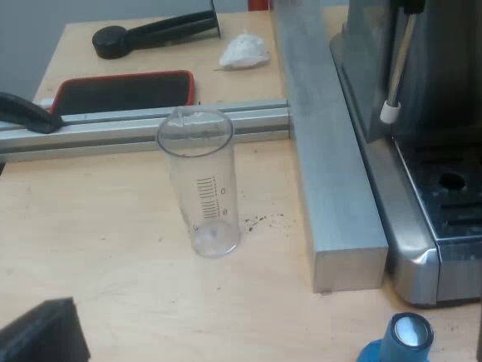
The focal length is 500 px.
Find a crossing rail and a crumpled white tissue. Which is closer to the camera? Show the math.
Crossing rail: at (116, 129), depth: about 48.6 cm
Crumpled white tissue: at (243, 52), depth: about 58.7 cm
Depths: 48.6 < 58.7
Closer: crossing rail
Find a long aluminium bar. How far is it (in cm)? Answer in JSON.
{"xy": [324, 141], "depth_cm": 42.3}
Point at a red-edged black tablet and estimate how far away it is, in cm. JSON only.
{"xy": [120, 91], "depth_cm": 55.3}
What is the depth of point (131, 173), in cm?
48.3
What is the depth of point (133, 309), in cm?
37.9
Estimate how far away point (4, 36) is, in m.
0.977
